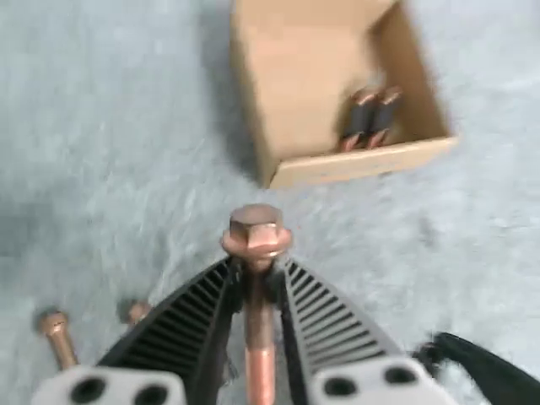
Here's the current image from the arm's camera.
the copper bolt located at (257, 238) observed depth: 10.7 cm
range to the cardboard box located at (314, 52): 34.3 cm
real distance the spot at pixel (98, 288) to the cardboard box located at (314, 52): 26.2 cm
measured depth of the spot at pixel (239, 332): 27.0 cm
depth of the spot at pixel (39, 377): 24.1 cm
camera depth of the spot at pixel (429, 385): 7.2 cm
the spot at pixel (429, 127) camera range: 32.3 cm
